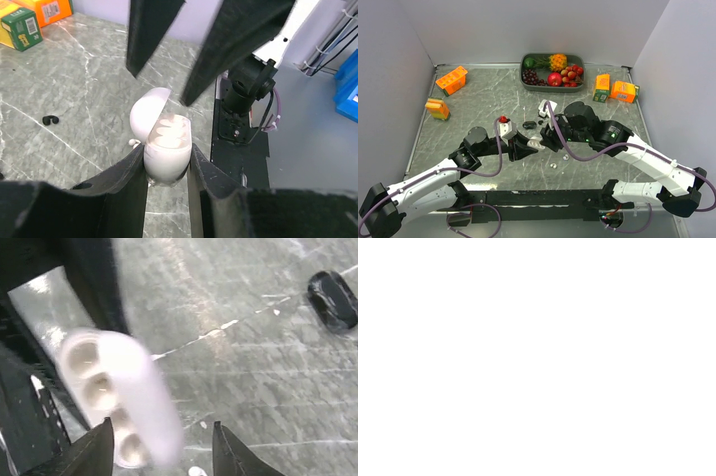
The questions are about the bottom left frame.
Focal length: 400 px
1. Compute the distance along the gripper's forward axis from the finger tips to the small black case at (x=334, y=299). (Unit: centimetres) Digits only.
23.9
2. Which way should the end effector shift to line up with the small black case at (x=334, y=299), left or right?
right
